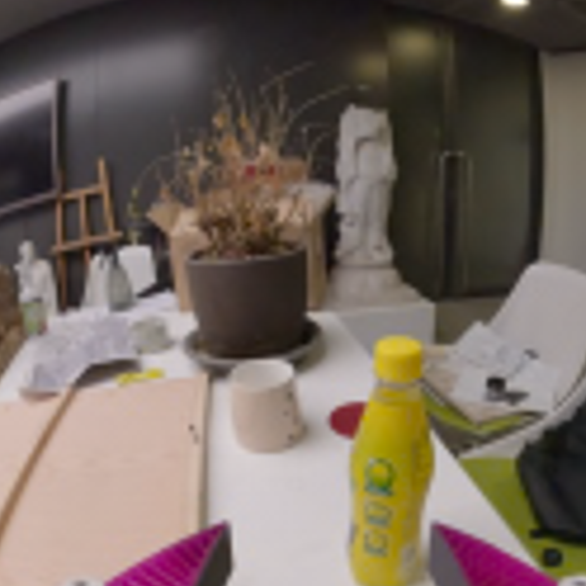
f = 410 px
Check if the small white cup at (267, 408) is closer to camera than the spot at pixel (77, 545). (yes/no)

no

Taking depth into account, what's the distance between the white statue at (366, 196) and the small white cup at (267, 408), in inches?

85.2

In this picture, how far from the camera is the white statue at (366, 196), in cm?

246.7

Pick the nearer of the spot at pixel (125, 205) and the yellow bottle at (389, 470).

yellow bottle at (389, 470)

